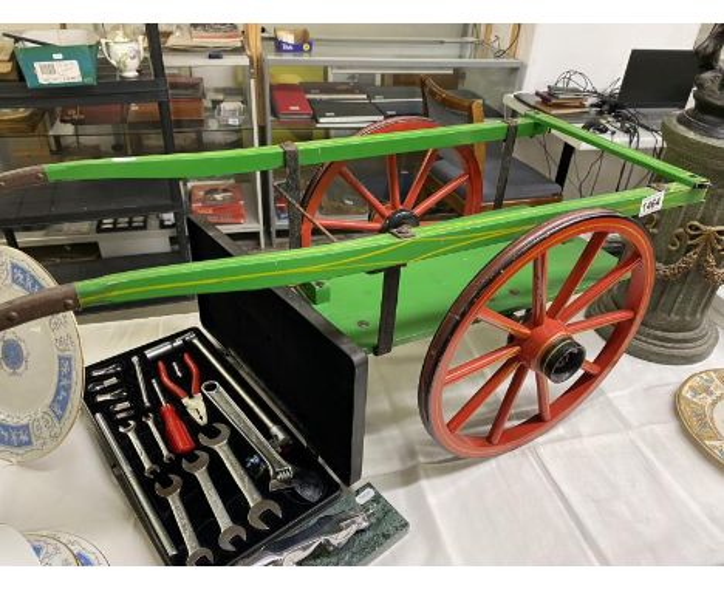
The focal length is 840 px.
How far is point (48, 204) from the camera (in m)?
1.666
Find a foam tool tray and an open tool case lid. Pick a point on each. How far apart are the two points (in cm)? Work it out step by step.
Foam tool tray: at (192, 492), depth: about 103.1 cm
Open tool case lid: at (291, 356), depth: about 106.2 cm
Offset in the image plane: about 20.4 cm
Depth offset = 106.2 - 103.1 = 3.1 cm
Total distance = sqrt(offset in the image plane^2 + depth offset^2) = sqrt(20.4^2 + 3.1^2) = 20.6 cm
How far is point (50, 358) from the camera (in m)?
1.000
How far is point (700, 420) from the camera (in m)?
1.274
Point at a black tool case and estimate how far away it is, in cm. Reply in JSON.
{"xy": [276, 381], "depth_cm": 113.4}
